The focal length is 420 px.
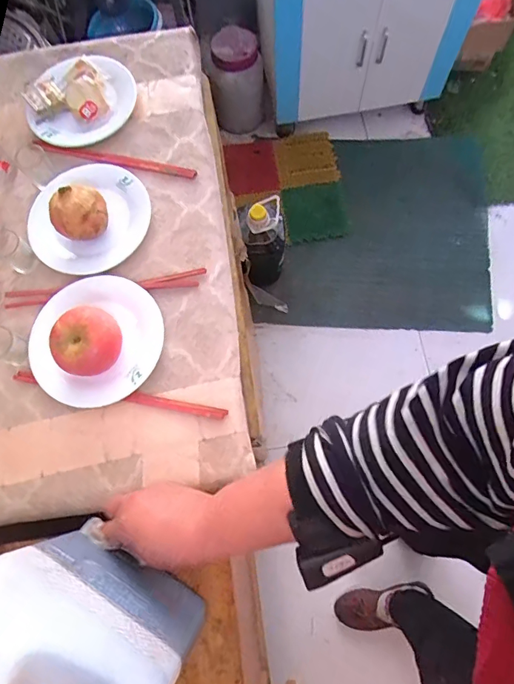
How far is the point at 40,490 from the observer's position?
1.435 feet

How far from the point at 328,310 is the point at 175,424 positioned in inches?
43.98

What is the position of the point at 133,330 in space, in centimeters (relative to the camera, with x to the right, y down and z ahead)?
(-13.8, -1.3, 47.3)

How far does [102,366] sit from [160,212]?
0.213 meters

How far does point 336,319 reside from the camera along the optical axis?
1.514 m

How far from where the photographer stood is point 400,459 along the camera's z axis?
28.7cm

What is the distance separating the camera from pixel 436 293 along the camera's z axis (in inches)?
56.90

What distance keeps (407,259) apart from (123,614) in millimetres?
1437

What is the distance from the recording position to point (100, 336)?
42.1 cm

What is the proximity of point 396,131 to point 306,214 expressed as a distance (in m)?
0.648

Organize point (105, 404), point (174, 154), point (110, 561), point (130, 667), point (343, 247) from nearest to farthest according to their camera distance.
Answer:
point (130, 667)
point (110, 561)
point (105, 404)
point (174, 154)
point (343, 247)

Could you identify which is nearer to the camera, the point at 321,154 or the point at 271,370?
the point at 271,370

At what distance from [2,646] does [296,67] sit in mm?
1564

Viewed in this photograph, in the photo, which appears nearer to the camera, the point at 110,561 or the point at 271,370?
the point at 110,561

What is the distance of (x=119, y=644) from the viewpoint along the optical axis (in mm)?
285

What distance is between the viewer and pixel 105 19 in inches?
54.98

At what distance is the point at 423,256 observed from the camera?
1515 mm

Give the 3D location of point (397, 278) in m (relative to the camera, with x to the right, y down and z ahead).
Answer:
(0.491, -0.223, 1.473)

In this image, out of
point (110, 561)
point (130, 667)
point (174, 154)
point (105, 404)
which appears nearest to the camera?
point (130, 667)

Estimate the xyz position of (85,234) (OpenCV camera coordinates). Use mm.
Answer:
(-194, -121, 477)

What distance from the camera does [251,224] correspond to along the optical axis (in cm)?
114.0

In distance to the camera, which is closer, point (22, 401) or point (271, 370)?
point (22, 401)

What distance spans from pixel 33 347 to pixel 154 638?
313mm
